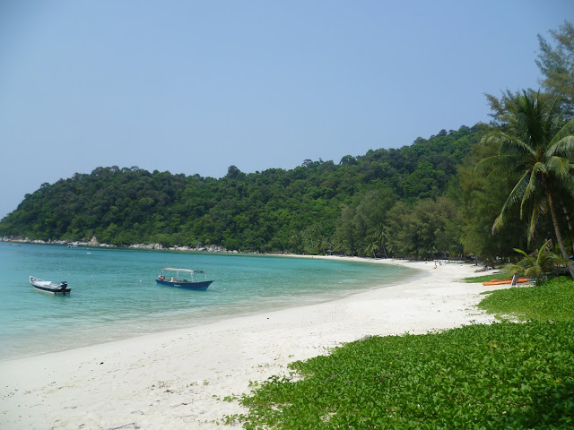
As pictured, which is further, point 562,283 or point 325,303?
point 325,303

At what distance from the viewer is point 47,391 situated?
9.25 metres

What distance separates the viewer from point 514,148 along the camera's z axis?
19.9 m

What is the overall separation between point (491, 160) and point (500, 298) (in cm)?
872

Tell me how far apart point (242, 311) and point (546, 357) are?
17645 mm

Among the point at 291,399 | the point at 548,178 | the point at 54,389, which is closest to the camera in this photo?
the point at 291,399

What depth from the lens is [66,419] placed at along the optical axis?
24.1 feet

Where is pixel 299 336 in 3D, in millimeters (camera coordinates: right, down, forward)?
(429, 4303, 13453)

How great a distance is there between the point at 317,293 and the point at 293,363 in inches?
826

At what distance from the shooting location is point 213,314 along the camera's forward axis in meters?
21.0

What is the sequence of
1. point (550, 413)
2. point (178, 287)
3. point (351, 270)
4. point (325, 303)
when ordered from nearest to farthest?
point (550, 413) < point (325, 303) < point (178, 287) < point (351, 270)

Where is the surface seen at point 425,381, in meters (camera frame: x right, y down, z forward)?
(2.27, 2.73, 6.23)

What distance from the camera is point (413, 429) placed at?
493 cm

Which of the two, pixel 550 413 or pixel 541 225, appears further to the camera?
pixel 541 225

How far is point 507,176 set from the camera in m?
24.3

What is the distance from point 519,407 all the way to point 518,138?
1946cm

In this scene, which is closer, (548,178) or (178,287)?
(548,178)

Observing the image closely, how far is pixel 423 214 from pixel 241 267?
35.8 m

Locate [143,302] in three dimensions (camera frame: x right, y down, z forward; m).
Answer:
(-9.71, 5.94, 25.80)

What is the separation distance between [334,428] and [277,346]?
22.6 ft

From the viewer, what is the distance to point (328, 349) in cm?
1091

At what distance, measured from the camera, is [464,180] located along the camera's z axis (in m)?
37.7

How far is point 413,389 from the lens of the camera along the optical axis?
19.9ft
